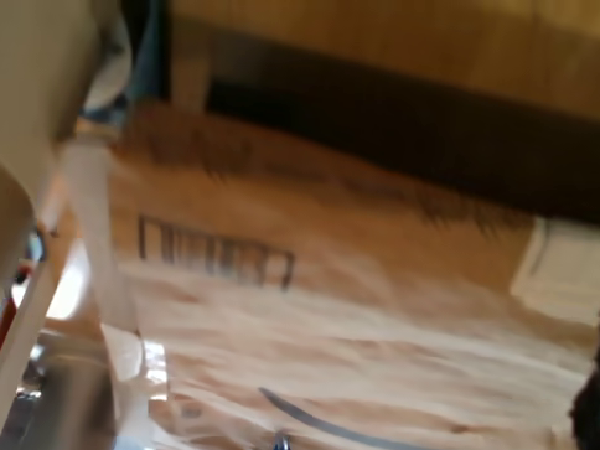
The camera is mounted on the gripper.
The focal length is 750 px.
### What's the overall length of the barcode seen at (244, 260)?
78mm, roughly.

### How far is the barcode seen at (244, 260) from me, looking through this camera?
369mm, roughly.

